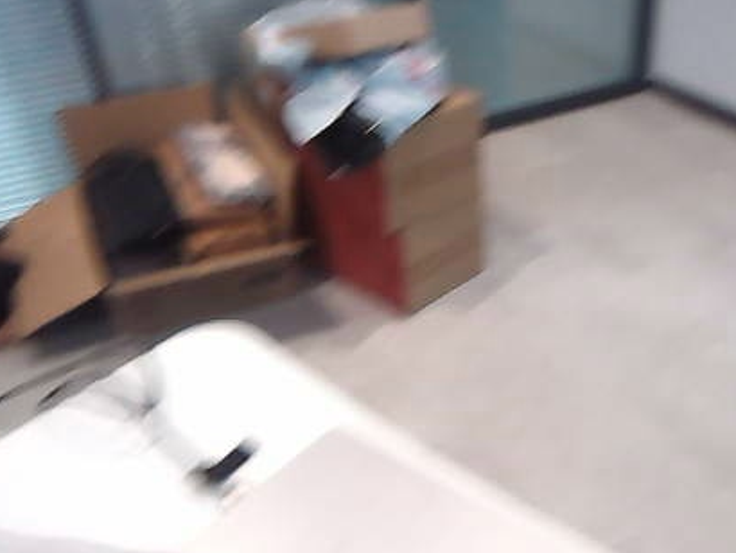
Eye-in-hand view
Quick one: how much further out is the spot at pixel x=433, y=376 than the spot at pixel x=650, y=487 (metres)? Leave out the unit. 0.32
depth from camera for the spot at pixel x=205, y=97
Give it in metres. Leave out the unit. 2.35
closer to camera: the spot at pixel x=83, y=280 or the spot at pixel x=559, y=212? spot at pixel x=83, y=280
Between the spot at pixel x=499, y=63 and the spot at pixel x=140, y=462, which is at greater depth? spot at pixel x=499, y=63
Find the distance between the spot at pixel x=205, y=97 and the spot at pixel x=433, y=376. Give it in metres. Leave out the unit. 1.11
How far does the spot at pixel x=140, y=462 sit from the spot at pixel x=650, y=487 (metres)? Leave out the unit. 1.07
